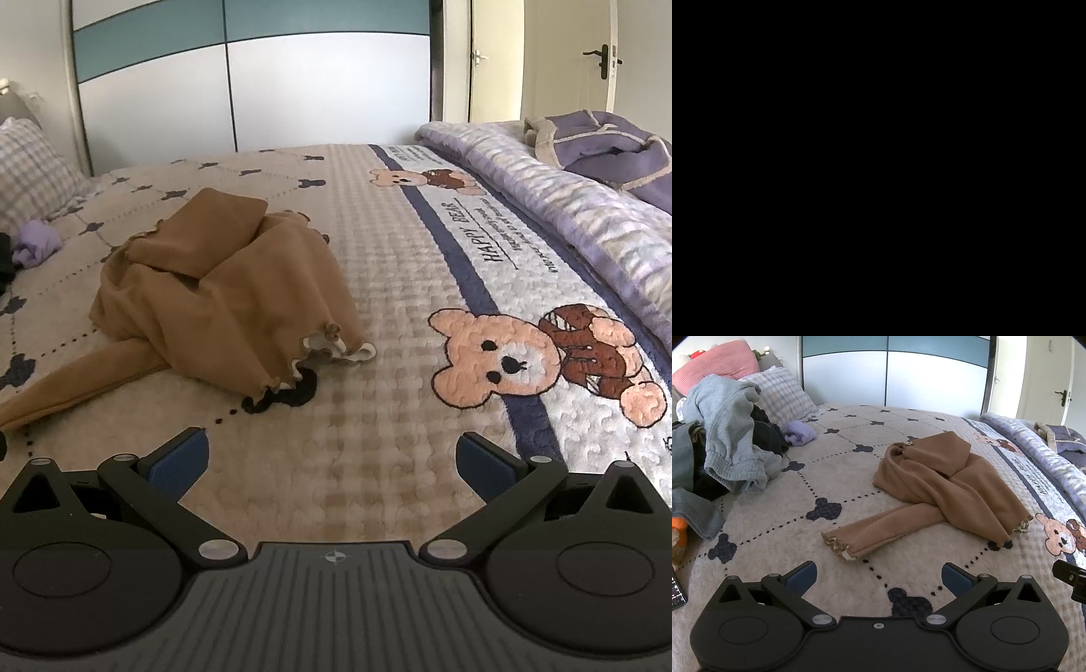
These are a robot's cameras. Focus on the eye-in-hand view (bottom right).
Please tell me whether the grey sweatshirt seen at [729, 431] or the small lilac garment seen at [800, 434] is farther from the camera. the small lilac garment
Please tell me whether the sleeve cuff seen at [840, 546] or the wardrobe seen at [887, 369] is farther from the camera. the wardrobe
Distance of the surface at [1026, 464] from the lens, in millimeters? 583 millimeters
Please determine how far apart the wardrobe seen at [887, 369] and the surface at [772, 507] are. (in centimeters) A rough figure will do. 157 centimeters
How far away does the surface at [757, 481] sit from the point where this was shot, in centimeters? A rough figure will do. 37 centimeters
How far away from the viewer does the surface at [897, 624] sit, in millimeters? 58 millimeters
